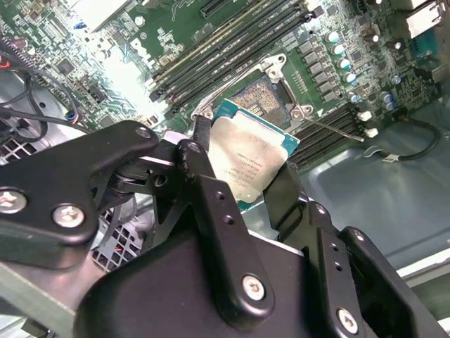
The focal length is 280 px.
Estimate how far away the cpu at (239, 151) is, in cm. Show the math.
Actual size ~ 4.2 cm
Edge pixels: (211, 129), (274, 177)
Size in pixels = sqrt((274 - 211)**2 + (177 - 129)**2) = 79 px
Depth = focal length * actual size / size in pixels = 280 * 4.2 / 79 = 14.9 cm
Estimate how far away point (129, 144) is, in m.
0.09
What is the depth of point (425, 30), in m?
0.23
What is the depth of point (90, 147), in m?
0.08
